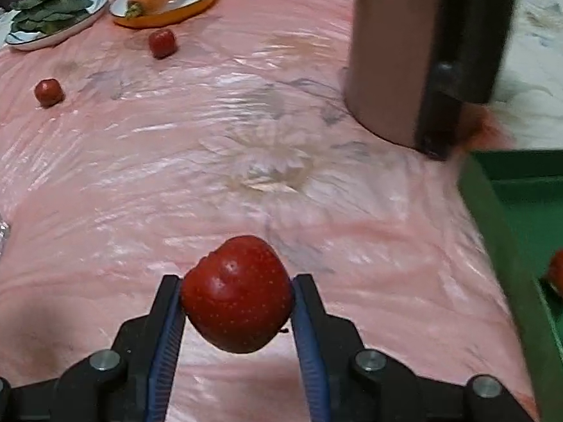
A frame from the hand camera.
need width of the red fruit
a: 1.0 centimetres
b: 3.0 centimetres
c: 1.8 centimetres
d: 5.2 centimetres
b
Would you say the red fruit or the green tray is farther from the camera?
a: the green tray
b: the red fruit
a
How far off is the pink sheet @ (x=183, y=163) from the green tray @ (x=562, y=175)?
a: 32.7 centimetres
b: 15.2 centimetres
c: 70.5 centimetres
a
